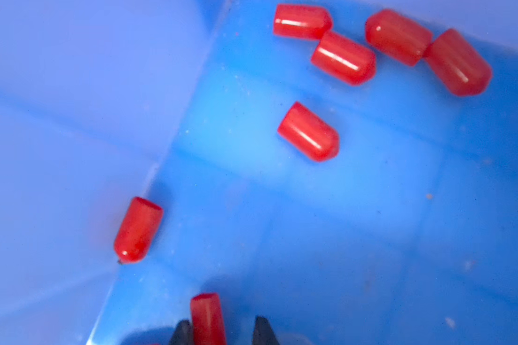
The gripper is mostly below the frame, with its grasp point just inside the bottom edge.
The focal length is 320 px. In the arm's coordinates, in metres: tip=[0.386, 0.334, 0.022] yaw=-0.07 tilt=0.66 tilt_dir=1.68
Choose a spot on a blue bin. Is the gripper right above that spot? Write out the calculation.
Blue bin: pixel (40, 63)
Going straight down, the gripper lands at: (227, 335)
Gap right in the image ≈ -0.030 m
Gap up in the image ≈ 0.061 m
Image right, in the arm's axes = (cos(yaw), sin(yaw)) = (cos(-0.07), sin(-0.07)) = (0.998, -0.070)
Image up, in the arm's axes = (-sin(yaw), cos(yaw)) = (0.070, 0.998)
Move = gap right · image right + gap up · image up = -0.030 · (0.998, -0.070) + 0.061 · (0.070, 0.998) = (-0.026, 0.063) m
Goal = tip + move = (0.386, 0.334) + (-0.026, 0.063) = (0.360, 0.397) m
Length of the move = √((-0.026)² + 0.063²) = 0.068 m
Lined up (within 0.02 m)? 0.068 ≥ 0.02, so no
